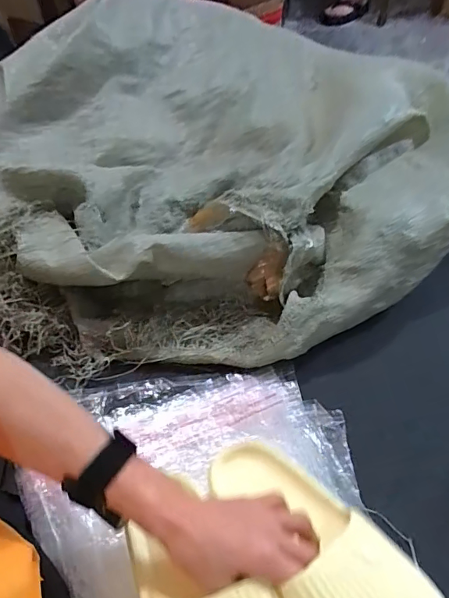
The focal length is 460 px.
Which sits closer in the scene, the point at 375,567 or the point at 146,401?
the point at 375,567

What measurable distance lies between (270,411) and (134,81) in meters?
0.58

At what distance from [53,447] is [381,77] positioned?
71.9 centimetres

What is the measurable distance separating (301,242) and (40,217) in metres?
0.33

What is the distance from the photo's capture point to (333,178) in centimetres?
63.0

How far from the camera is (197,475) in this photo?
0.47 meters

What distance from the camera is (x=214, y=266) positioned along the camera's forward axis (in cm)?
58.3

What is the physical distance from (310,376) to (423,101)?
445 millimetres

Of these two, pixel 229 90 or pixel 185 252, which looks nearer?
pixel 185 252

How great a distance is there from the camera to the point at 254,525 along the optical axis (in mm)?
330

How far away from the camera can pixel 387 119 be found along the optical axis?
68.6 cm

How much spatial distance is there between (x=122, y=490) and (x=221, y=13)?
0.81 meters

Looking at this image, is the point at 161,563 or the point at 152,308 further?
the point at 152,308

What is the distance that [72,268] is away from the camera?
21.27 inches

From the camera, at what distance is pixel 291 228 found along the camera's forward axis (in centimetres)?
60.9

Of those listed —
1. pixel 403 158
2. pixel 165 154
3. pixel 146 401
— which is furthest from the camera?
pixel 165 154

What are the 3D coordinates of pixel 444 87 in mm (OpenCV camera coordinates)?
(310, -291, 747)

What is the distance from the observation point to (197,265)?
22.61 inches

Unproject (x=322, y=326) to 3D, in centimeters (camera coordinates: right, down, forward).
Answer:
(11.6, 3.8, 57.1)

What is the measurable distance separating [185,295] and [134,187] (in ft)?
0.62

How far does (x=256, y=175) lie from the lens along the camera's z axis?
69.0 centimetres

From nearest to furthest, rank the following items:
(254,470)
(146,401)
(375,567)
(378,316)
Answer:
(375,567)
(254,470)
(146,401)
(378,316)

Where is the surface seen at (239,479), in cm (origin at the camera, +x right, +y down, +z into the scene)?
(1.4, 17.3, 42.1)
